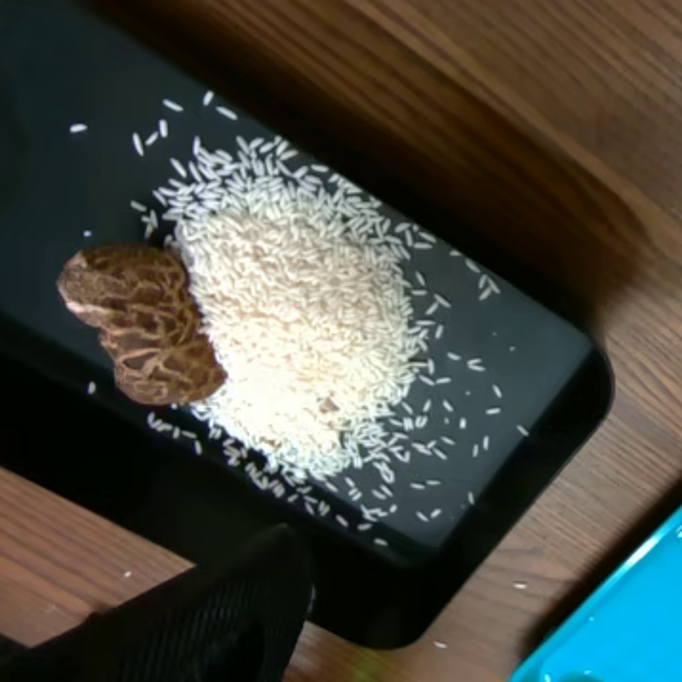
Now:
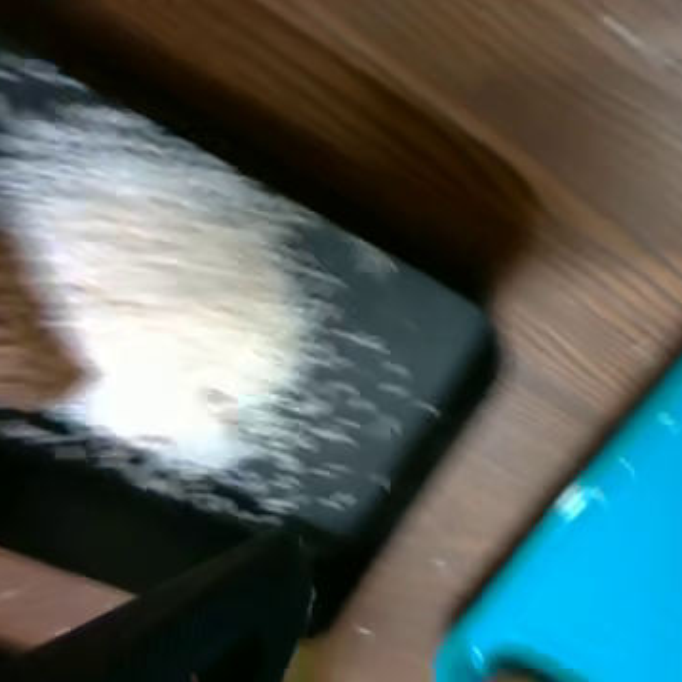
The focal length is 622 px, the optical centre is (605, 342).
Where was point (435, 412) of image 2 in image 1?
[528, 436]
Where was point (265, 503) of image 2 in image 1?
[359, 511]
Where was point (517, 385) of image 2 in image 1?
[612, 416]
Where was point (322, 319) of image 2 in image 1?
[432, 339]
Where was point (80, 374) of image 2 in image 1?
[213, 377]
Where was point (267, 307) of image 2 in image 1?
[382, 326]
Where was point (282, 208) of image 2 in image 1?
[407, 234]
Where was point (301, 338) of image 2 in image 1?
[410, 356]
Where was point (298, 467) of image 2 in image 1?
[394, 479]
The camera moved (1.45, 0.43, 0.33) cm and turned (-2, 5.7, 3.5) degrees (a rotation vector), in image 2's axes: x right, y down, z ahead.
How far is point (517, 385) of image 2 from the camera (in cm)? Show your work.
Match in image 1: (612, 416)
Lens distortion: small
Corrected for the turn = (612, 416) rotated by (2, -5.7, -3.5) degrees = (554, 396)
Disparity in x = 554 − 517 = 37 px
Pixels from centre = 554 − 605 = -51 px
Depth = (focal length × move right − pixels from centre × move ahead) ÷ disparity = (622 × 1.45 − (-51) × 0.33) ÷ 37 = (901.9 − (-16.83)) ÷ 37 = 918.73 ÷ 37 = 24.8 cm
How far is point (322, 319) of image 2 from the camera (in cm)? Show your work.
Match in image 1: (432, 339)
Lens distortion: small
Corrected for the turn = (432, 339) rotated by (2, -5.7, -3.5) degrees = (363, 330)
Disparity in x = 363 − 322 = 41 px
Pixels from centre = 363 − 605 = -242 px
Depth = (focal length × move right − pixels from centre × move ahead) ÷ disparity = (622 × 1.45 − (-242) × 0.33) ÷ 41 = (901.9 − (-79.86)) ÷ 41 = 981.76 ÷ 41 = 23.9 cm
